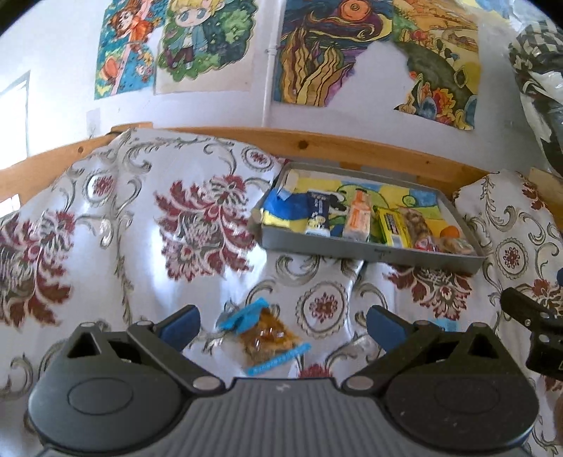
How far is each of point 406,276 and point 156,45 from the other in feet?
2.52

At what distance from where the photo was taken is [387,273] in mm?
333

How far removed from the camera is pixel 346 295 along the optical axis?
0.980 ft

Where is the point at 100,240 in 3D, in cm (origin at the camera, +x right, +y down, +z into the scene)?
(-23.9, -0.5, 27.8)

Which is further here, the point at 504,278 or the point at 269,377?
the point at 504,278

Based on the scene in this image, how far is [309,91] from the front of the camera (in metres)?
0.52

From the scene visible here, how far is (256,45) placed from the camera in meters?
0.47

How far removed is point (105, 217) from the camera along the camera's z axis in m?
0.30

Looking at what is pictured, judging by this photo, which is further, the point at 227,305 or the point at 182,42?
the point at 182,42

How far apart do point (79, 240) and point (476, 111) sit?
86.7cm

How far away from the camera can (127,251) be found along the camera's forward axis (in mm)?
256

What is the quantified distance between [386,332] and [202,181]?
0.34 meters

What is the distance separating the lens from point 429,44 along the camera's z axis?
1.366ft

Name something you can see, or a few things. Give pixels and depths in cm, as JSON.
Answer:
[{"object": "dark blue pack", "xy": [318, 214], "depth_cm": 41.4}, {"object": "yellow pack", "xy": [394, 226], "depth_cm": 37.9}, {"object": "orange bar", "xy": [359, 218], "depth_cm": 38.3}, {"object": "floral cloth", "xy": [197, 218], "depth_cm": 34.6}]

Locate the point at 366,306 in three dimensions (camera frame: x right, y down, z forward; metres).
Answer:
(0.101, 0.075, 0.301)

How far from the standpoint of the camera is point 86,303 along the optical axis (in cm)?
22.0

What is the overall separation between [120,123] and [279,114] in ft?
1.49

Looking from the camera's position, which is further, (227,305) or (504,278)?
(504,278)
